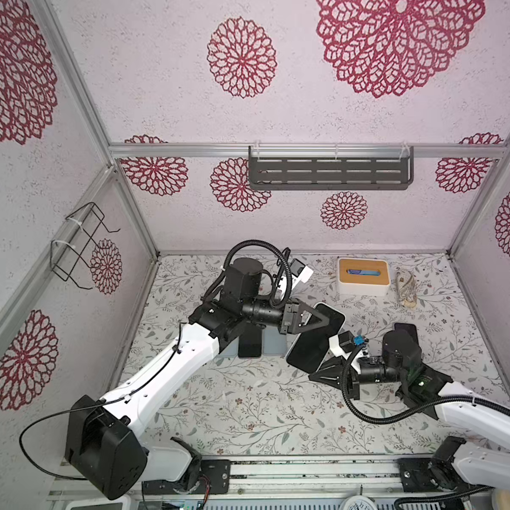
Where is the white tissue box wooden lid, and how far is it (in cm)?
(356, 276), 110.8 cm
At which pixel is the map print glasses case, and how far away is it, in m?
(405, 283), 1.104 m
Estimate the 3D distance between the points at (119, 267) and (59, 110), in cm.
45.9
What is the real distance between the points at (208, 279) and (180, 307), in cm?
14.7
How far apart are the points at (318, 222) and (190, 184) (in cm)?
46.6
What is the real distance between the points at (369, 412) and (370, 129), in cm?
79.9
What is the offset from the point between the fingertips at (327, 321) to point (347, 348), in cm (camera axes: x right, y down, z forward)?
3.2, 4.5, -5.4
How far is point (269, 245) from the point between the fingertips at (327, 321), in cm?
22.2
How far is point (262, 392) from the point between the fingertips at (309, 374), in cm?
26.1
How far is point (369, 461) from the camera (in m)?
0.79
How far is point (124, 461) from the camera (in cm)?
41.6
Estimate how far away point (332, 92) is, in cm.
83.8
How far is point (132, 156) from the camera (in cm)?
97.3
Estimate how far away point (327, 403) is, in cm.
87.6
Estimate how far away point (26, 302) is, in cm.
62.4
